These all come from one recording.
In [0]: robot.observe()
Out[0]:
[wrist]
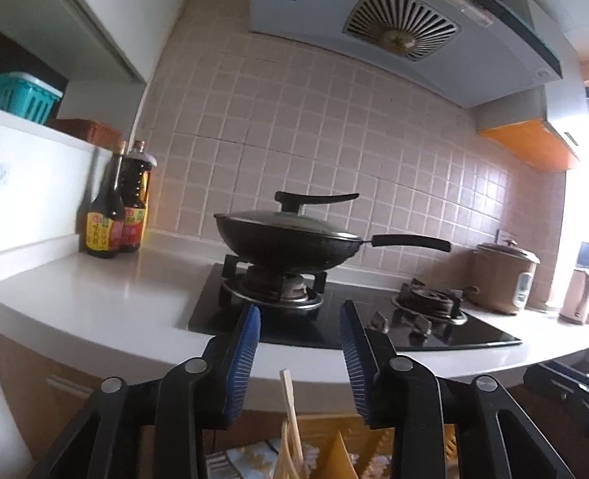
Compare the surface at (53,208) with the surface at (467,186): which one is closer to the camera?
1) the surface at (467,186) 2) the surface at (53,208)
2)
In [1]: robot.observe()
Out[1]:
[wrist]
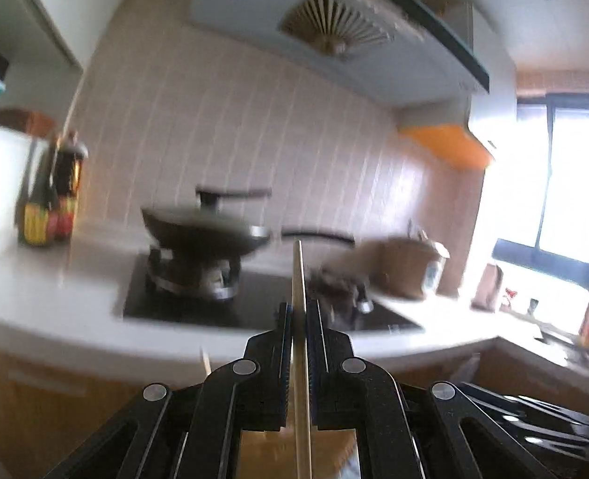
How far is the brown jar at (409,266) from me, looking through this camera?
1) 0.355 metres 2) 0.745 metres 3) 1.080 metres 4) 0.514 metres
3)
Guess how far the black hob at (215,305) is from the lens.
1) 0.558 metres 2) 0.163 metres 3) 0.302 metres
1)
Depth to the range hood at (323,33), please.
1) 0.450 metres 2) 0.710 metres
2)
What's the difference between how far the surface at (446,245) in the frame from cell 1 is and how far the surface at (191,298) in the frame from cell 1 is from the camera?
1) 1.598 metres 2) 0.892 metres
2)
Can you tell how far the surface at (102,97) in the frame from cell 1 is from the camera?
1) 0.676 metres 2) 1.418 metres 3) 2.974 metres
1)
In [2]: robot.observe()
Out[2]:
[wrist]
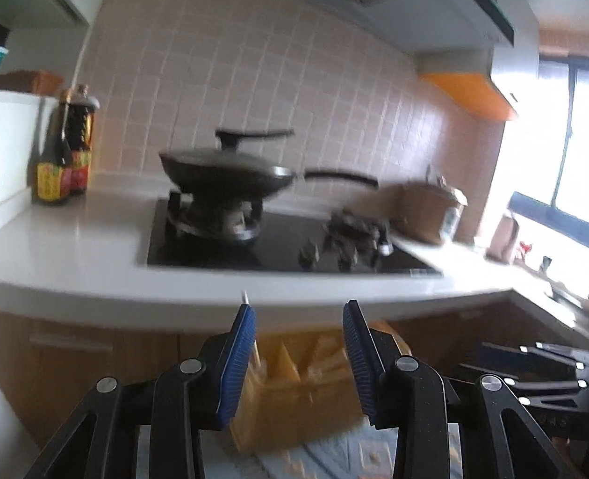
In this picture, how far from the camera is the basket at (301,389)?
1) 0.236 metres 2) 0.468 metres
1)
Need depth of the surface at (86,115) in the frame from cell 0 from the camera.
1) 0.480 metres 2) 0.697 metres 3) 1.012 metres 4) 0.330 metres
2)
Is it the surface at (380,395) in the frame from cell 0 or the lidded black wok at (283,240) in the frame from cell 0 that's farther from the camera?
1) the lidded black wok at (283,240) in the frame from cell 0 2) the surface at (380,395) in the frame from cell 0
1)
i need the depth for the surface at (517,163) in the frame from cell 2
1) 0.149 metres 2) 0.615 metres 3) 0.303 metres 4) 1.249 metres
4)
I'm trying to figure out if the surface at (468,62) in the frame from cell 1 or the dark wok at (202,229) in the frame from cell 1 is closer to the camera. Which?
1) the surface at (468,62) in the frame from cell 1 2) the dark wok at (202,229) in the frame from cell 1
2)
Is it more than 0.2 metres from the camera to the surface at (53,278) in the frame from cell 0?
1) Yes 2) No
1)
